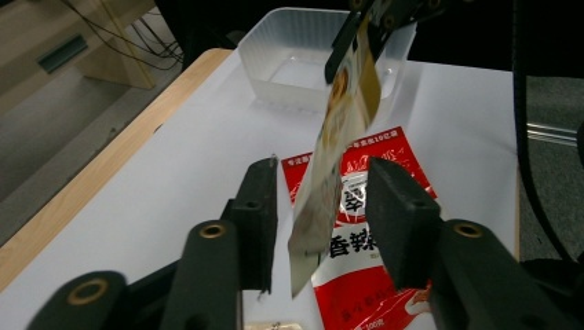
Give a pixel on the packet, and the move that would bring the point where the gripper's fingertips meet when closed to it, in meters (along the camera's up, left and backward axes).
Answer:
[331, 171], offset (0.004, -0.010, -0.036)

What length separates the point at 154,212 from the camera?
1.243ft

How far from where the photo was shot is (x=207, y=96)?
20.28 inches

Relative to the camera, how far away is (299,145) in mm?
417

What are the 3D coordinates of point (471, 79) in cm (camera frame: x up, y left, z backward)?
(13.0, -27.0, -44.7)

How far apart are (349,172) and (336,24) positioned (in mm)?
259

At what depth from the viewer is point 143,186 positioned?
40.8 centimetres

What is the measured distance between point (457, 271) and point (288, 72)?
50.2cm

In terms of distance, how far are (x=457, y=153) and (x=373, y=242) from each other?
0.165m

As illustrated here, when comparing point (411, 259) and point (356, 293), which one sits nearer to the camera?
point (411, 259)

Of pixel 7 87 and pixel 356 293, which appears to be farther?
pixel 7 87

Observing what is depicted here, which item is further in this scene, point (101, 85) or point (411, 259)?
point (101, 85)

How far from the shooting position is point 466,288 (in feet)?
0.183

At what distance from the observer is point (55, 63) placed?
4.014 ft

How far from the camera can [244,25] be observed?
153.7 cm

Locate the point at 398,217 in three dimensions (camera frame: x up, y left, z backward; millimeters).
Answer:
(-14, -29, -81)

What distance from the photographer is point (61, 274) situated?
343 millimetres

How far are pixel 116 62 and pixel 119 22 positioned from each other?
25.3cm

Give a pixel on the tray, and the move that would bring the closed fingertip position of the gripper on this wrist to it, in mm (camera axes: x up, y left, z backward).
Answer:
[276, 41], offset (222, 38, -406)
